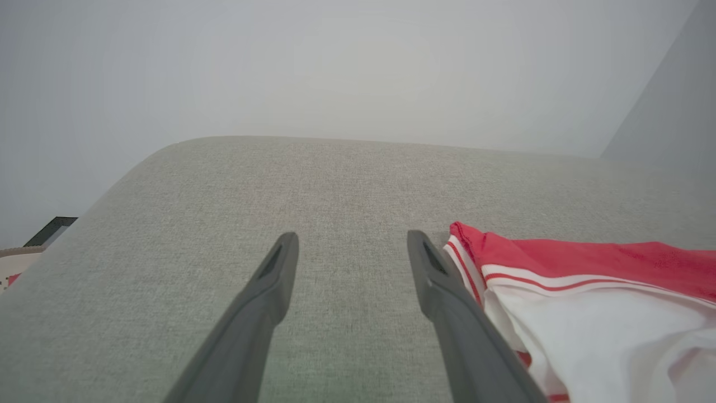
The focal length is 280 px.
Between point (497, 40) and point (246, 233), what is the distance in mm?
542

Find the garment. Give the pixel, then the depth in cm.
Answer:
(588, 263), 19.2 cm

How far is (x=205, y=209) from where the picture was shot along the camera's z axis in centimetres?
26.1

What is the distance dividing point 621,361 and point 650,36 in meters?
0.691

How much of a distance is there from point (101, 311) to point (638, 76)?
2.951 ft

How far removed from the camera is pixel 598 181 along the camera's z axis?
33.3cm

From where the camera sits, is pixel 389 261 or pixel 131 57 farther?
pixel 131 57

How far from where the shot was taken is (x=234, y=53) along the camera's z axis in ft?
1.638

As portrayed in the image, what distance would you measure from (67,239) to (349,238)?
26.0 centimetres

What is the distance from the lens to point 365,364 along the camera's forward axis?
0.513 ft

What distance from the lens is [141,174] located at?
0.324 m

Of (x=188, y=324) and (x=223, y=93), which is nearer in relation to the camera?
(x=188, y=324)

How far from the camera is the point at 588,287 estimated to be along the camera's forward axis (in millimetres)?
169

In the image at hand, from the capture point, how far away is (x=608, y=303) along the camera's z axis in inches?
6.06

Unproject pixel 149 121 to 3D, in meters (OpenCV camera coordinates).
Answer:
(-0.440, -0.150, 0.571)

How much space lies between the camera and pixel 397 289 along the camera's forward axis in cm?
19.3

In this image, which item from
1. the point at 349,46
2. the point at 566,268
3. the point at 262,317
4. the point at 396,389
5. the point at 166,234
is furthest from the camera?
the point at 349,46

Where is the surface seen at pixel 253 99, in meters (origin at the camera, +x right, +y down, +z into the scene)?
(-0.207, -0.187, 0.549)
